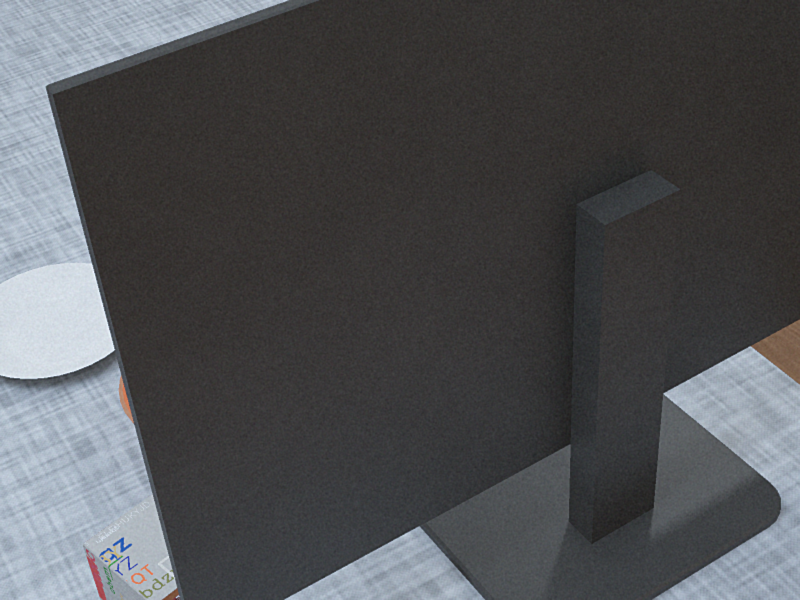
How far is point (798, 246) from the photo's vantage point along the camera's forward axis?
3.039ft

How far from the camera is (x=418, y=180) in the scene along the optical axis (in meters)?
0.695

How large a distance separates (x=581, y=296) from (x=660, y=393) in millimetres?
110

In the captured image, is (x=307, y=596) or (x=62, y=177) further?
(x=62, y=177)

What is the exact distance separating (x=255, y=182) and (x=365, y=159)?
6.1cm

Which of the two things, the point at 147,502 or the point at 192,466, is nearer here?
the point at 192,466

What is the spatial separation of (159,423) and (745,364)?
0.548 metres

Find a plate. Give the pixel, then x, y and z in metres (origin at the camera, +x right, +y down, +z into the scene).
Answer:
(52, 322), at (-0.294, 0.019, 1.154)

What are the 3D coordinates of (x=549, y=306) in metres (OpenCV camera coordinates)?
(0.089, 0.004, 0.809)

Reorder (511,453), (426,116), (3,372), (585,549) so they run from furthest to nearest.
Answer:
(3,372), (585,549), (511,453), (426,116)

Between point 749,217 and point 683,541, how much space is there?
0.224 metres

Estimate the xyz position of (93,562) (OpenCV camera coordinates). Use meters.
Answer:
(-0.199, 0.171, 0.887)

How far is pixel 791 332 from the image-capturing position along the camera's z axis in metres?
2.232

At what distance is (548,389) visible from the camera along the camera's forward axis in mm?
852

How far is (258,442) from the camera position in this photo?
2.396ft

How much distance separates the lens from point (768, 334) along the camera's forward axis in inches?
37.98

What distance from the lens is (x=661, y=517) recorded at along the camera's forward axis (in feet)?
3.088

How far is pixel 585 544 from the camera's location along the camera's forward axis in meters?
0.927
